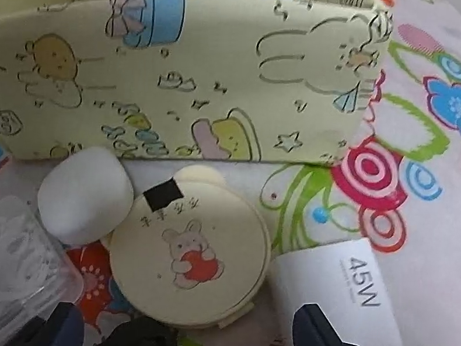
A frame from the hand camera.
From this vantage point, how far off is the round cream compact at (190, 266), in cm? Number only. 15.8
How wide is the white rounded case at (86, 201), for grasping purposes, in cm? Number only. 4.7
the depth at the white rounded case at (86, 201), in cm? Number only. 16.4
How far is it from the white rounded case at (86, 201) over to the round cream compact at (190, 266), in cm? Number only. 5.7
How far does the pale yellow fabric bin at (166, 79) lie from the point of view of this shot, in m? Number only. 0.139
